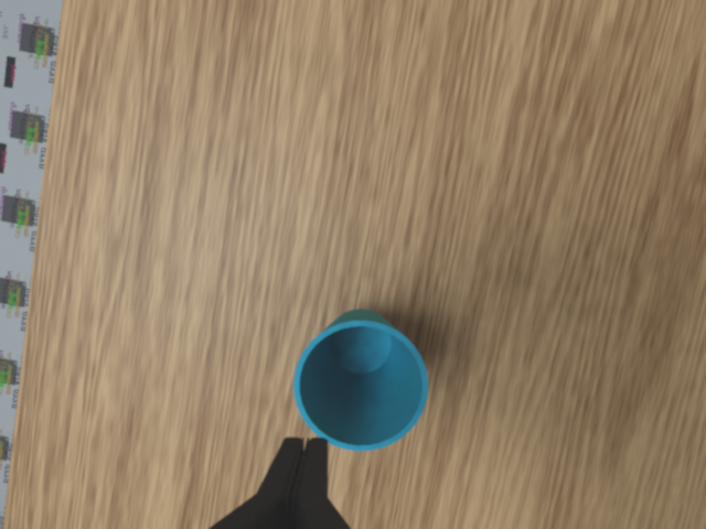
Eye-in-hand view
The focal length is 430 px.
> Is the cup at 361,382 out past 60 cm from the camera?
No
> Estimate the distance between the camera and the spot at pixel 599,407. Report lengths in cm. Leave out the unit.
31
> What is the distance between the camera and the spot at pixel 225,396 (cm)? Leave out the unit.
31
